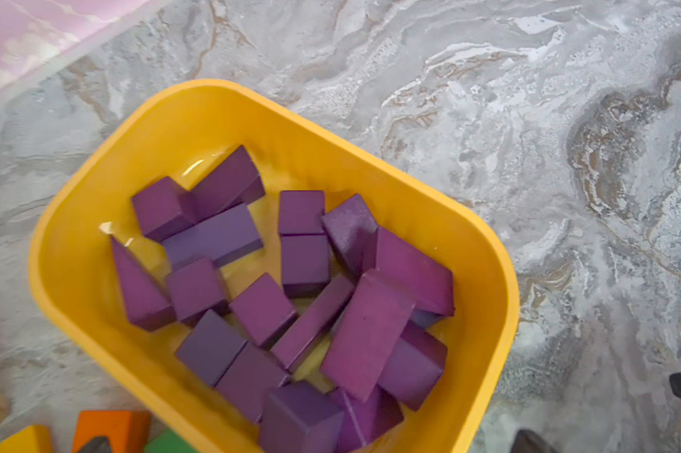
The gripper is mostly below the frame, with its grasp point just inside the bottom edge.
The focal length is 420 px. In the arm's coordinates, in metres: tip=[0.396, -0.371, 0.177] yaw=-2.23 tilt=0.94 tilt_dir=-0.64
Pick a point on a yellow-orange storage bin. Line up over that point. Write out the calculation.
Yellow-orange storage bin: at (70, 262)
Where the gripper would land: (319, 445)
Gap right in the image ~ -0.144 m
Gap up in the image ~ 0.090 m
Image right, in the arm's axes = (cos(yaw), sin(yaw)) = (cos(-2.23), sin(-2.23)) = (-0.612, -0.790)
Image up, in the arm's axes = (-sin(yaw), cos(yaw)) = (0.790, -0.612)
Move = gap right * image right + gap up * image up = -0.144 * (-0.612, -0.790) + 0.090 * (0.790, -0.612) = (0.159, 0.059) m
Target = tip + move = (0.396, -0.371) + (0.159, 0.059) = (0.555, -0.312) m
Distance to move = sqrt(0.159**2 + 0.059**2) = 0.170 m
Lined up before moving (within 0.02 m)? 0.170 >= 0.02, so no
